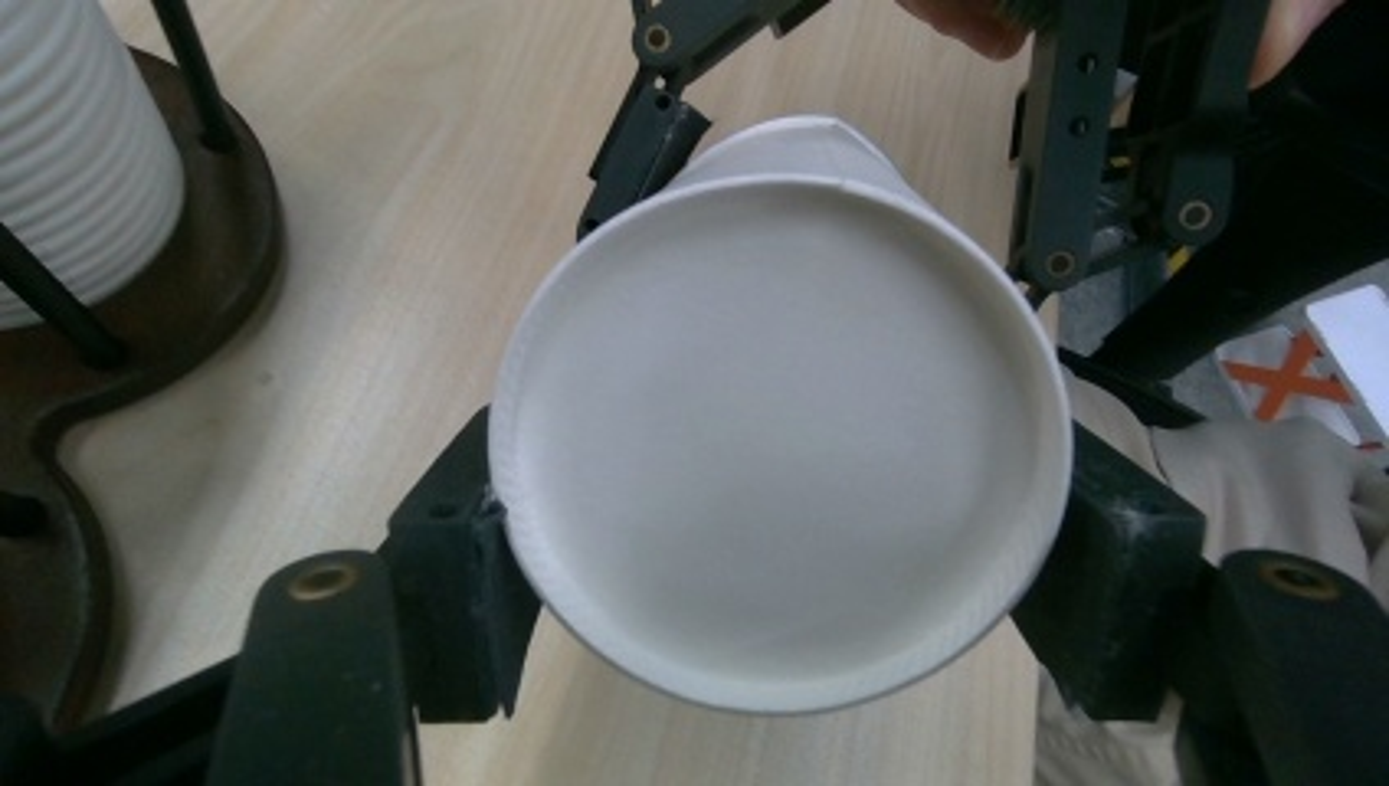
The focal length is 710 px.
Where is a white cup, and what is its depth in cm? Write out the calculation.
Location: (778, 450)
Edges: (580, 244), (974, 638)
Size in the image = √((974 − 580)² + (638 − 244)²) = 557 px
Physical size ≈ 5.6 cm
Depth = focal length × physical size / size in the image = 710 × 5.6 / 557 = 7.1 cm
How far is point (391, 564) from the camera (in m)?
0.070
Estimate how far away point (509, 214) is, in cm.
22.0
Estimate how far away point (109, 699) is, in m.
0.146
